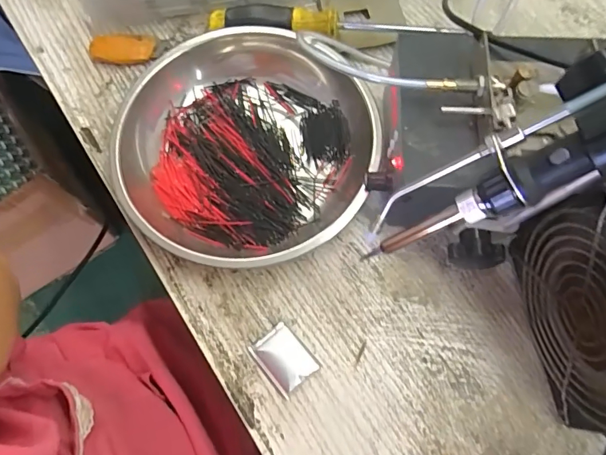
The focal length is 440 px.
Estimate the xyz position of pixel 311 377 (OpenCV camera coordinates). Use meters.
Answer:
(0.005, 0.099, 0.291)

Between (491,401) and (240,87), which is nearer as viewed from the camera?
(491,401)

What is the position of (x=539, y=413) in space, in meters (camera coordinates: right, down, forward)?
(0.150, 0.118, 0.280)

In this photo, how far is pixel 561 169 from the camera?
0.550ft

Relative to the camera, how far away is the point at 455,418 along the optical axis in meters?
0.281

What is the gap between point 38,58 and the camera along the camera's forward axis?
38.0 cm

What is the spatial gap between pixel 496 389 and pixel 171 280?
23.1 centimetres

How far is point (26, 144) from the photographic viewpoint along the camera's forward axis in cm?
85.7

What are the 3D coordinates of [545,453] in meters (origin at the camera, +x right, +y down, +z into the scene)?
(0.149, 0.139, 0.272)

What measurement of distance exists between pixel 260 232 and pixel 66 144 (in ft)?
3.816

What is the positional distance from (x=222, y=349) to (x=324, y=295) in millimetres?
78

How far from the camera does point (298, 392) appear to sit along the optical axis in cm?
28.9

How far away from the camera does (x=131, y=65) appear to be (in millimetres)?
372

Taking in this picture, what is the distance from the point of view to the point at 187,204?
324 millimetres

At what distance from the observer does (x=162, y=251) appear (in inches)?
12.58

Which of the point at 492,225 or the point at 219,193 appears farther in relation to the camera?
the point at 219,193

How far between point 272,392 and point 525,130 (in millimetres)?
214

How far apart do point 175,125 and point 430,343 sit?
0.250 m

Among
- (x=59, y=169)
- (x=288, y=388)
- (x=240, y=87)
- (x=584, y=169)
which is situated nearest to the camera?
(x=584, y=169)

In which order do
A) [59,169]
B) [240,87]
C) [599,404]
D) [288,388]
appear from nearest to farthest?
[599,404] < [288,388] < [240,87] < [59,169]

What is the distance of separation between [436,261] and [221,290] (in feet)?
0.504

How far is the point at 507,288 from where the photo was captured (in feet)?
1.004

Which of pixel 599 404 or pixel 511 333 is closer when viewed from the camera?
pixel 599 404
